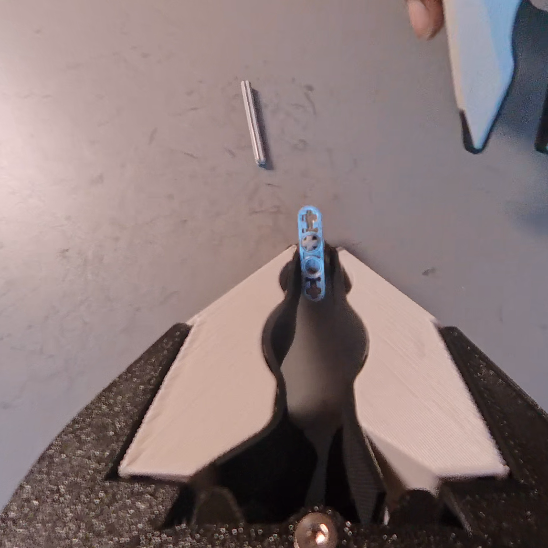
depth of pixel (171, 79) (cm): 17.9
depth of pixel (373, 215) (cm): 16.0
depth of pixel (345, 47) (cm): 18.4
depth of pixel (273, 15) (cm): 18.9
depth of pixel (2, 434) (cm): 13.9
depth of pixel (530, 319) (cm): 14.6
